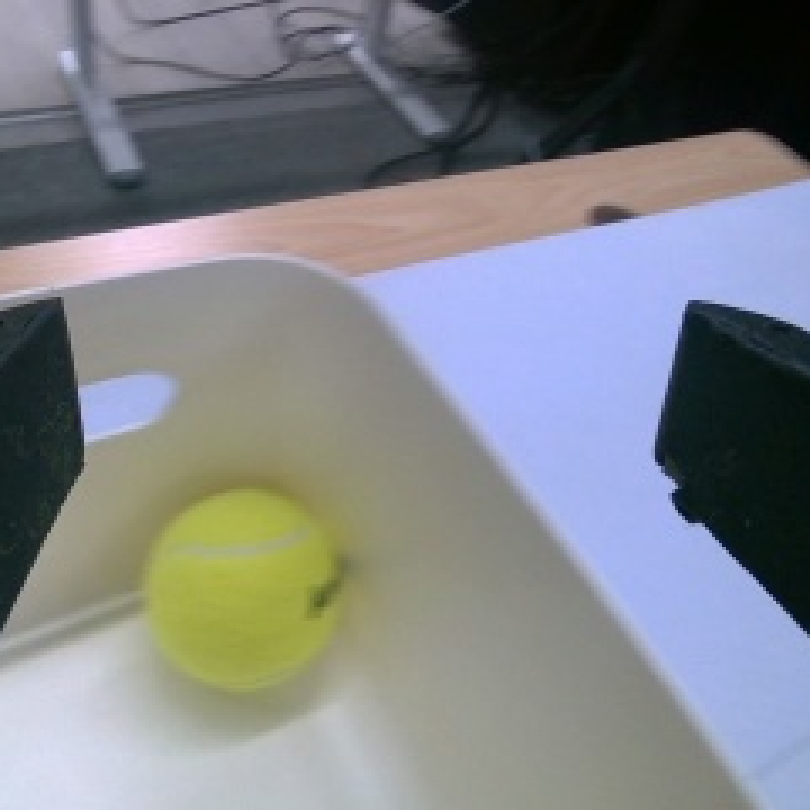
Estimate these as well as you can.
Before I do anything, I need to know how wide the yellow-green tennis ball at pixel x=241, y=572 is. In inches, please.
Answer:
2.4 inches.
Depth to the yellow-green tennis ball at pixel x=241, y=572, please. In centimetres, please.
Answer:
22.7 centimetres.
